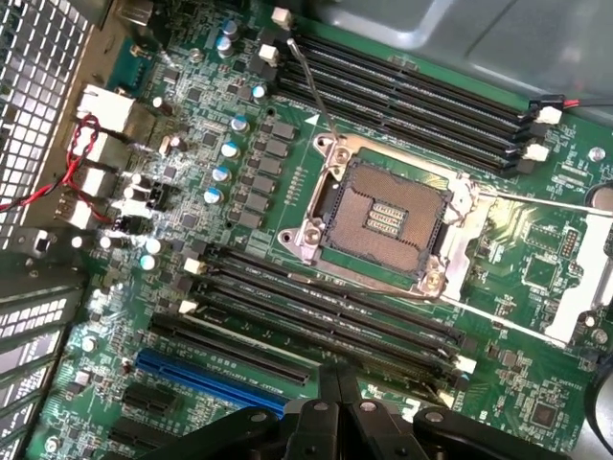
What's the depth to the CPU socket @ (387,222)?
20.9 cm

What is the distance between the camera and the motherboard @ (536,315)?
20.8 cm

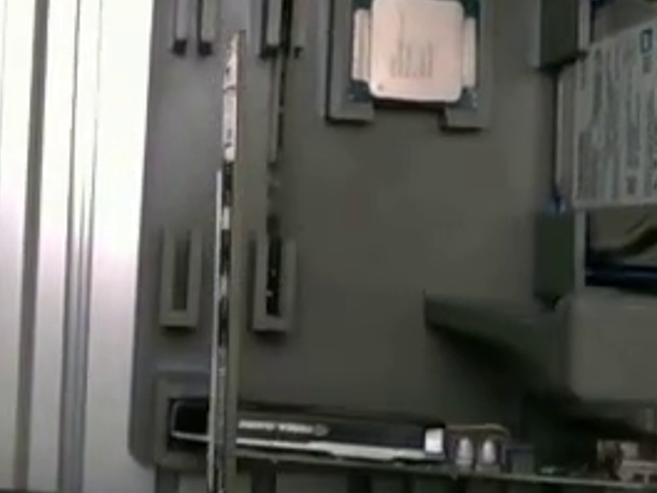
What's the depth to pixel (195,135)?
39.5 cm

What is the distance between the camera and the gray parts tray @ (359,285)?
40.7 cm

